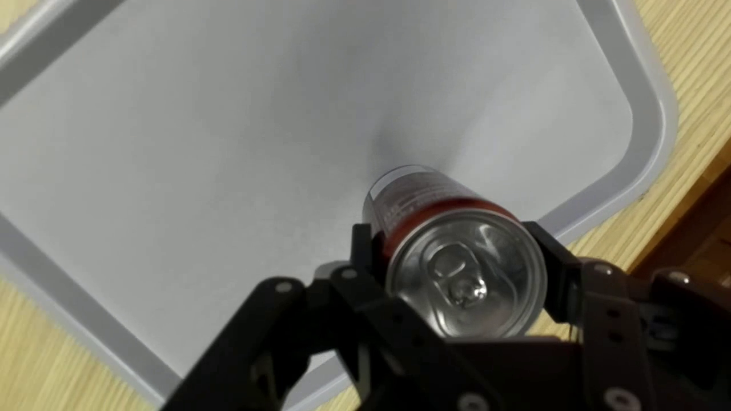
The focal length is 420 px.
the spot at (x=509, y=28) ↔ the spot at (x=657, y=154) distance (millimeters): 128
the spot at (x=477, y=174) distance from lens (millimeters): 283
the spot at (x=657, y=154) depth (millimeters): 272
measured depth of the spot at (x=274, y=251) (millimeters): 291
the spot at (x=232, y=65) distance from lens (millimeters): 254
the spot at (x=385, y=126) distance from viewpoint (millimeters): 270
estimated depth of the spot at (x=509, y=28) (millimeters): 257
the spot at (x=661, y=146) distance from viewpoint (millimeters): 270
